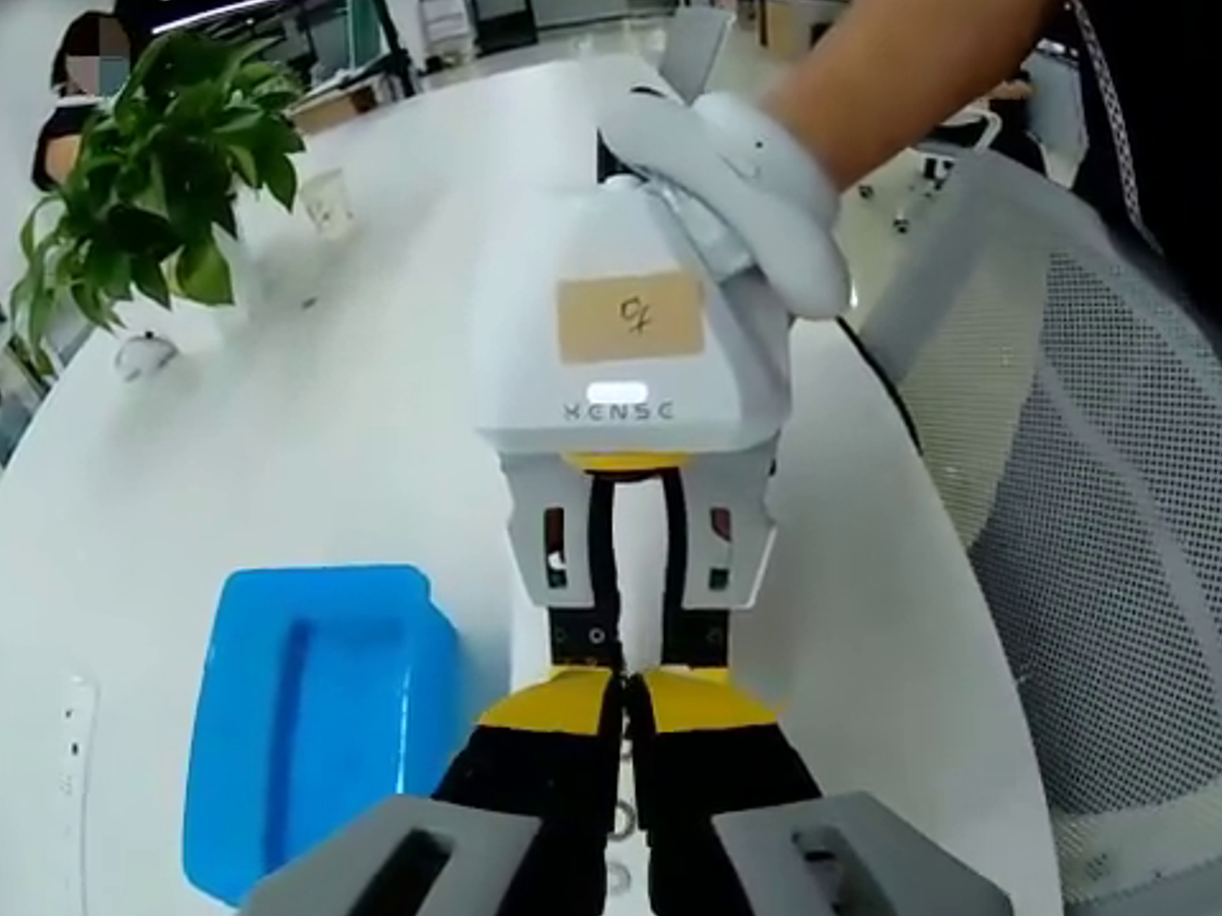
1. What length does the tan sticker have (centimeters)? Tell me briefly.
It's 2.5 cm long.
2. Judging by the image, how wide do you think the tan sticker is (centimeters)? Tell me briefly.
About 1.4 cm.
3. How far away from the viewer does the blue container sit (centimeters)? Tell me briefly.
It's about 21.2 cm away.
